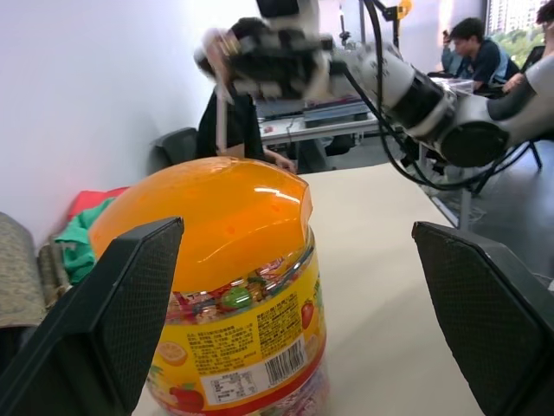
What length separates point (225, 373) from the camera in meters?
0.18

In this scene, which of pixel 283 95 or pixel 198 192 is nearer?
pixel 198 192

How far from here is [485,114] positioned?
0.34 m

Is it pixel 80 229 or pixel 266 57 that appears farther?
pixel 80 229

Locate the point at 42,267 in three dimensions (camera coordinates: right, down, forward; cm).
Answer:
(-35.3, 8.9, 51.4)

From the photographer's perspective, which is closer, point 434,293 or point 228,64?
point 434,293

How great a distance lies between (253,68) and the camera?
0.27 metres

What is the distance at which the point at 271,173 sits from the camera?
8.27 inches

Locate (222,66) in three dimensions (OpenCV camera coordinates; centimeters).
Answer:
(-4.1, -11.0, 26.3)

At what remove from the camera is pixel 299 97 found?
308 millimetres

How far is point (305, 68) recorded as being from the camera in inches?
11.04

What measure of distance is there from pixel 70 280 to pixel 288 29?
1.498ft

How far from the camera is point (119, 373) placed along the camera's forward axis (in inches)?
2.45

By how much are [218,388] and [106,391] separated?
13.8cm

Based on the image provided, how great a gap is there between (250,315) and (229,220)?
4.9 cm

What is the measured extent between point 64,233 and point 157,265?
0.56 meters

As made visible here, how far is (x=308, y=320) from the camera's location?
0.20 m

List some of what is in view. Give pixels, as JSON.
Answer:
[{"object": "dark chair", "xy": [177, 147]}, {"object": "person", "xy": [475, 45]}, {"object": "desk", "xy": [312, 126]}, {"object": "bright window", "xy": [519, 17]}]
